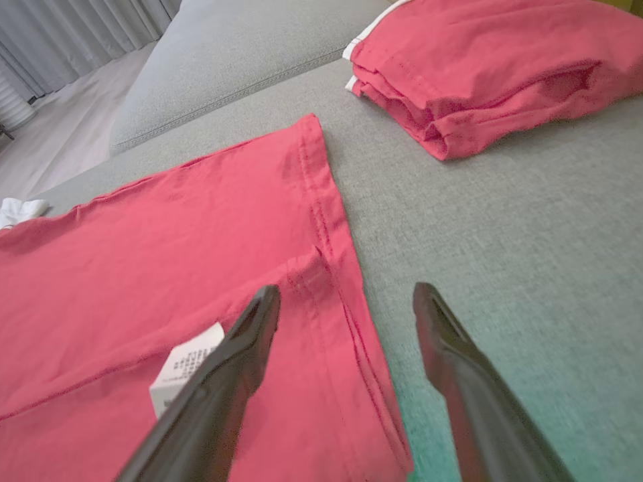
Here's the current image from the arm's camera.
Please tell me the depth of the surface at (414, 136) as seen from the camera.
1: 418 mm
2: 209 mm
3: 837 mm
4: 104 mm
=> 2
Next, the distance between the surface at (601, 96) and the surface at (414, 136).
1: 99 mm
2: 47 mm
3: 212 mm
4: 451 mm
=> 1
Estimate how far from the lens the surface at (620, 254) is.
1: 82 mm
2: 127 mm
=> 2
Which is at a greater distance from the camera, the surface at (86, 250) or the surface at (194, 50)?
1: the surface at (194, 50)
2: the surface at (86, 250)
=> 1
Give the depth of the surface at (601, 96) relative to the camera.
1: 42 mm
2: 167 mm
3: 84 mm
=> 2
